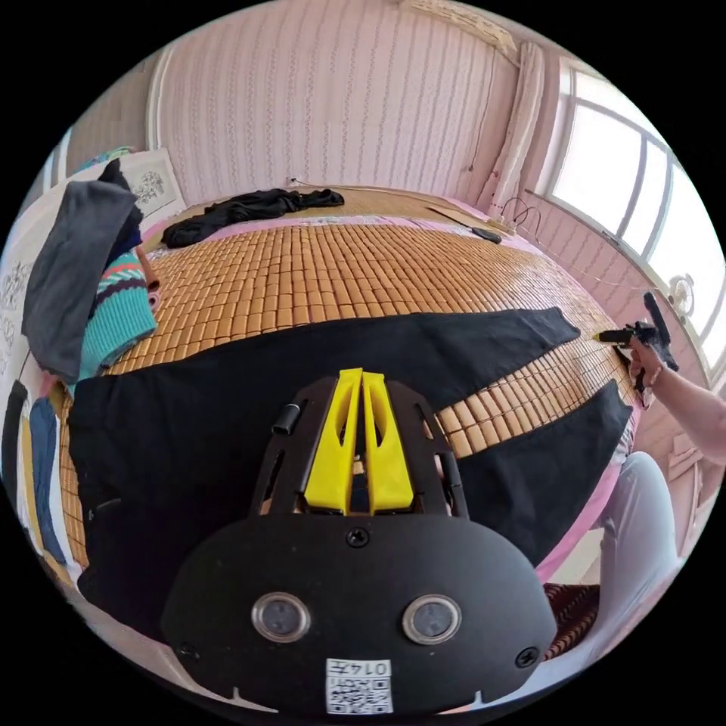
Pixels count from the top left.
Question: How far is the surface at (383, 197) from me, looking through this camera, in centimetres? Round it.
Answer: It's roughly 109 cm from the lens.

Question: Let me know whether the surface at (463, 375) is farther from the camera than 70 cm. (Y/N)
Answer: N

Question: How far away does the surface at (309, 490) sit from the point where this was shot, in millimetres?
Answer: Maybe 63 mm.

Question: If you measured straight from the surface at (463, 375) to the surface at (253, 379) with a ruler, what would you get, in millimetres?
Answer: That's roughly 290 mm.

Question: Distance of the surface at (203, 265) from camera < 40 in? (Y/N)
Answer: Y

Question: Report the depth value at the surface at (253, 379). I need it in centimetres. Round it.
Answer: Around 24 cm.

